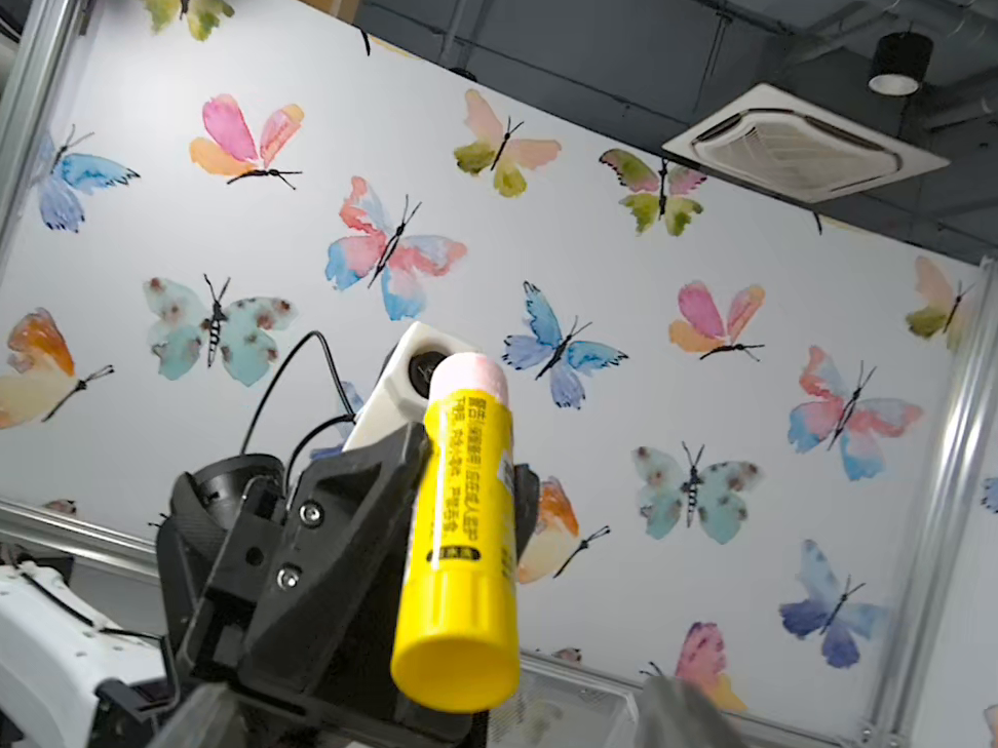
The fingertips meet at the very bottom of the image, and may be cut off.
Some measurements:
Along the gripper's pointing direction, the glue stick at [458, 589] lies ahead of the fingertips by 1.5 in.
